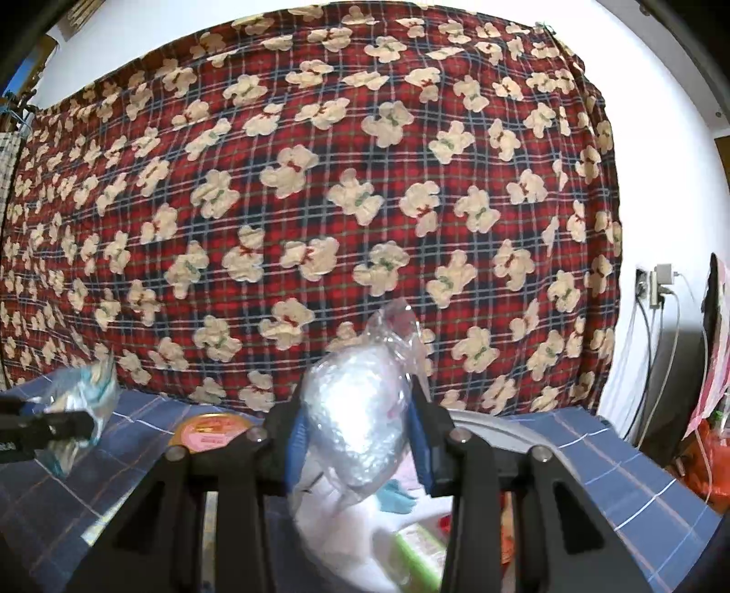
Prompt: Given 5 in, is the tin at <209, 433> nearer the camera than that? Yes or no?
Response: No

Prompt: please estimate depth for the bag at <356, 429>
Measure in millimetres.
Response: 88 mm

